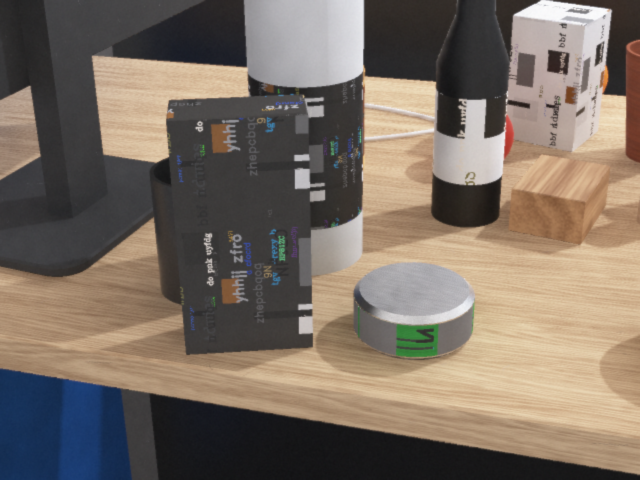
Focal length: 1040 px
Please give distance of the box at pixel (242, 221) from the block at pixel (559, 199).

11.9 inches.

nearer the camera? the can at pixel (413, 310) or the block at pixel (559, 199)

The can.

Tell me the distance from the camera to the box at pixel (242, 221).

26.7 inches.

